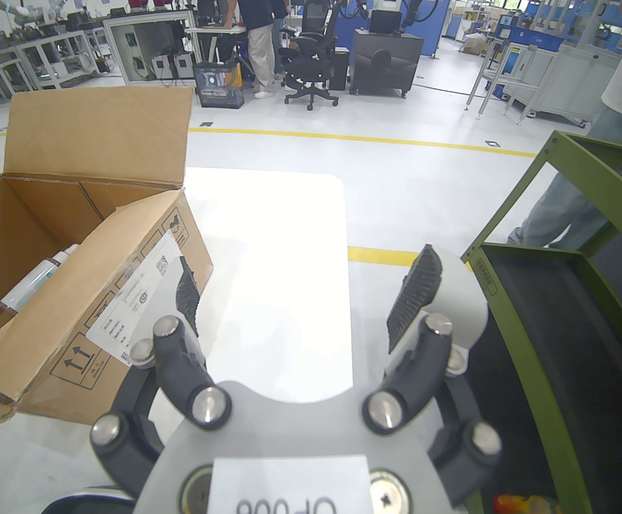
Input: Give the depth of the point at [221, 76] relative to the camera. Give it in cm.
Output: Somewhere near 242.5 cm.
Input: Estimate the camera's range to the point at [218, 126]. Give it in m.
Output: The point at [218, 126] sits about 2.270 m away.
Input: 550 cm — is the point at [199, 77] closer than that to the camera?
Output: Yes
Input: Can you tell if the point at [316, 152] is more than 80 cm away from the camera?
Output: Yes
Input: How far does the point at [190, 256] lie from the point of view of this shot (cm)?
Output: The depth is 31.0 cm.
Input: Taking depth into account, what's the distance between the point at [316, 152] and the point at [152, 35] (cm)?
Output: 277.5 cm or so.
